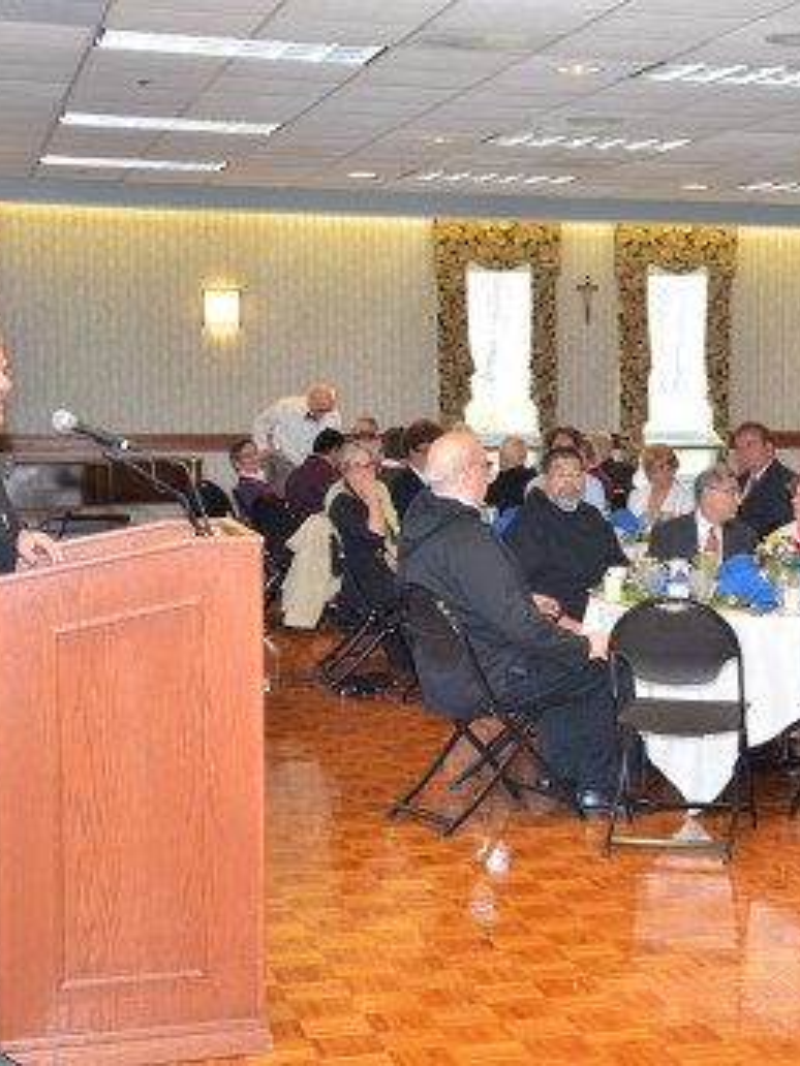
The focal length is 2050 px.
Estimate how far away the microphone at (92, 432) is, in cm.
448.0
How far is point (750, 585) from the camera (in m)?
7.789
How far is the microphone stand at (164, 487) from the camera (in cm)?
484.0
